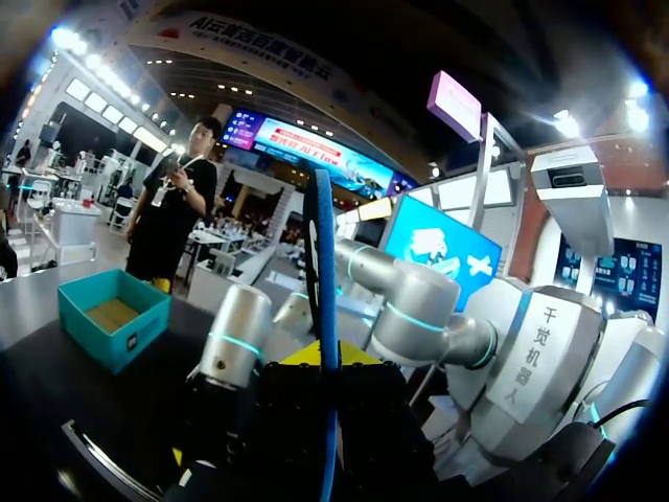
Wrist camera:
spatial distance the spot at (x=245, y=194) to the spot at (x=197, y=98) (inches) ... 158.3
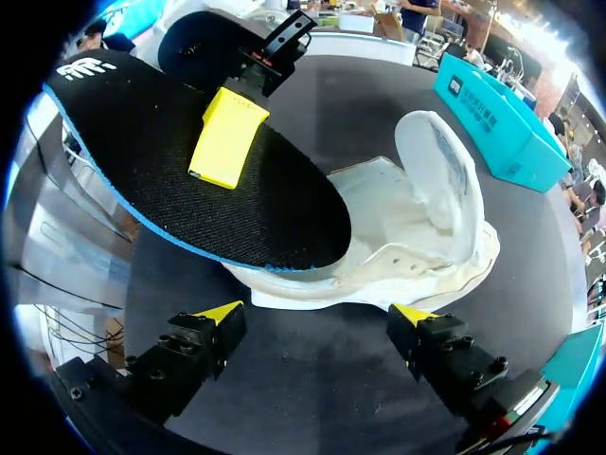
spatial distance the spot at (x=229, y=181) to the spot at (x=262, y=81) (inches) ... 2.6
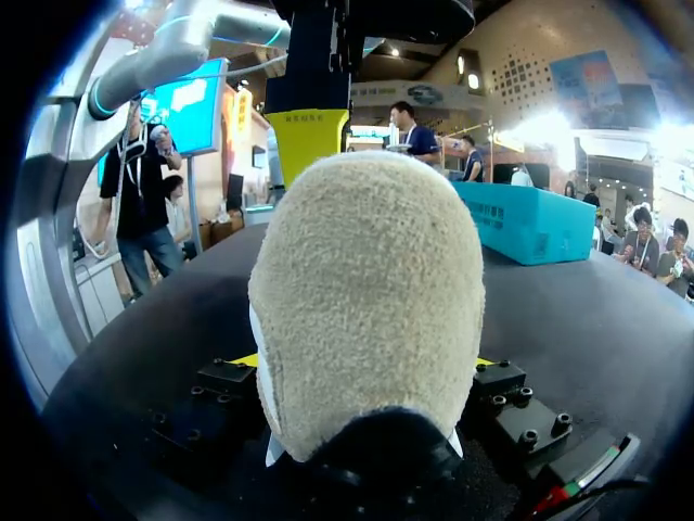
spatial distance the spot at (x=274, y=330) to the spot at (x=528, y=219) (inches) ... 16.7
